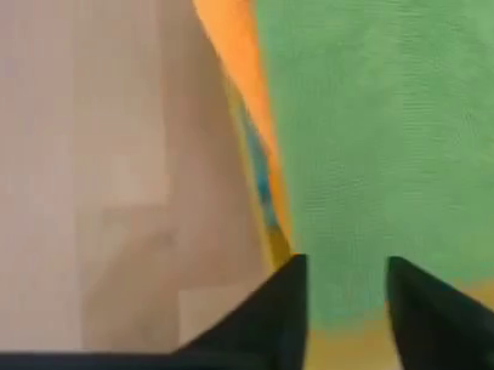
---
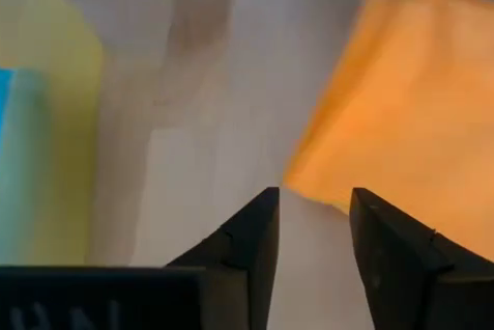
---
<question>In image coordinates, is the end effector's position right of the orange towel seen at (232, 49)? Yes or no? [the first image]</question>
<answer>yes</answer>
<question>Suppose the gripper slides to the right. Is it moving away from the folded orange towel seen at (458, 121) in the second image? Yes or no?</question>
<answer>no</answer>
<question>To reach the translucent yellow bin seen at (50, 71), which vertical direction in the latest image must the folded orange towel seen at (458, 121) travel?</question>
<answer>up</answer>
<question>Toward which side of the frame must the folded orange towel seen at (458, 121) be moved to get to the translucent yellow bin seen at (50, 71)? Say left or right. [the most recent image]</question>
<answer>left</answer>
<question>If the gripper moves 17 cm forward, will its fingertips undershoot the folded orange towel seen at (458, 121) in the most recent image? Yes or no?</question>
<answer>no</answer>
